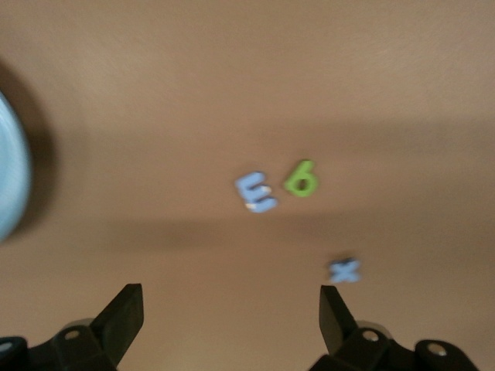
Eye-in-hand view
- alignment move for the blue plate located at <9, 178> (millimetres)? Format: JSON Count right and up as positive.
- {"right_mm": -209, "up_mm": 62}
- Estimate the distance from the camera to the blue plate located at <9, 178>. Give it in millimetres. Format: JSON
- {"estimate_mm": 271}
